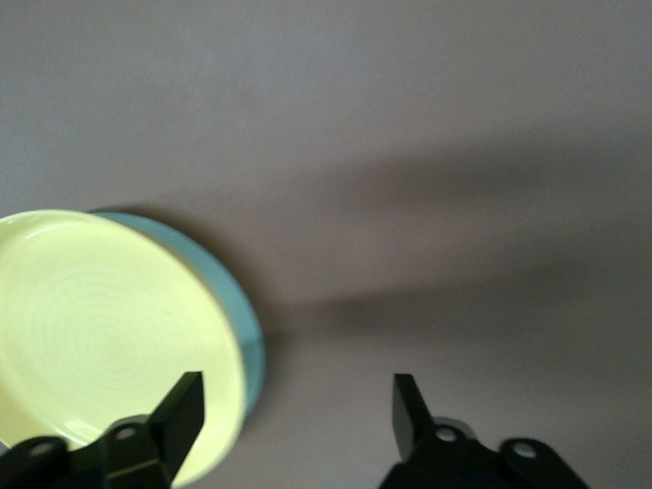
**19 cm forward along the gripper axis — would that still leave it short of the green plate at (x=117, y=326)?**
nope

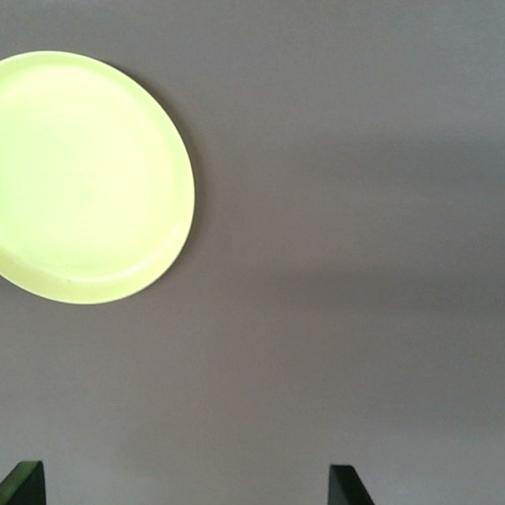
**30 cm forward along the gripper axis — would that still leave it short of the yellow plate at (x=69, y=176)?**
nope

